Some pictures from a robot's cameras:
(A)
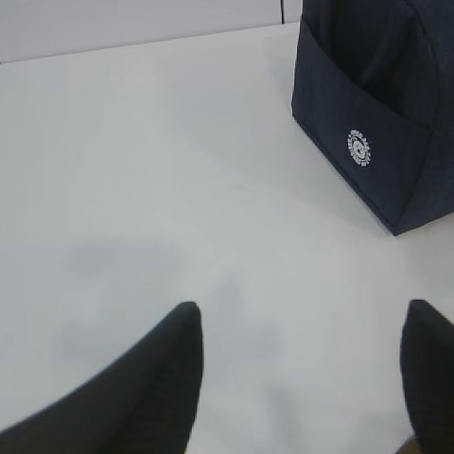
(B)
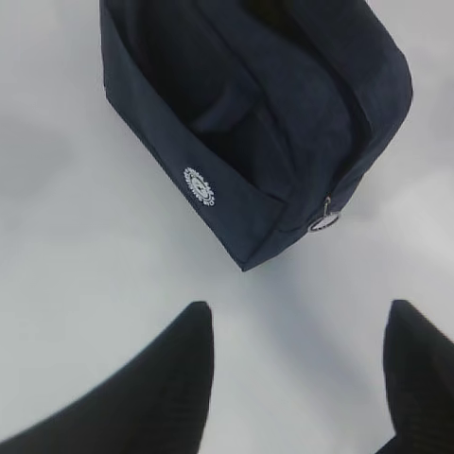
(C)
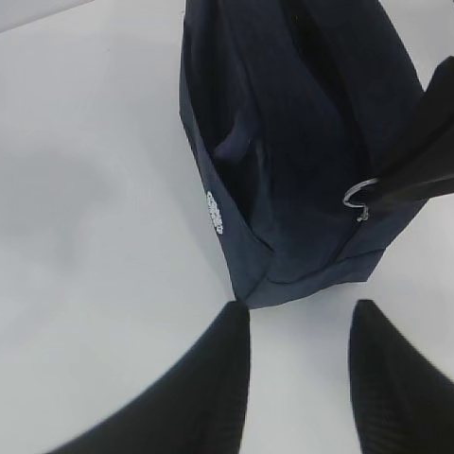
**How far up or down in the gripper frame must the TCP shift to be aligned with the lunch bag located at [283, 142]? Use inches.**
Roughly 0.8 inches up.

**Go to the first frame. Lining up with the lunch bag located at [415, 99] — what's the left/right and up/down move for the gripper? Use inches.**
3.6 inches to the right and 1.0 inches up to line up with the lunch bag located at [415, 99].

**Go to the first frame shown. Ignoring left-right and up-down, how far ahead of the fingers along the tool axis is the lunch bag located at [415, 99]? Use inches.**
The lunch bag located at [415, 99]: 10.3 inches.

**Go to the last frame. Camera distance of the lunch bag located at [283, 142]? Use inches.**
The lunch bag located at [283, 142] sits about 9.5 inches away.

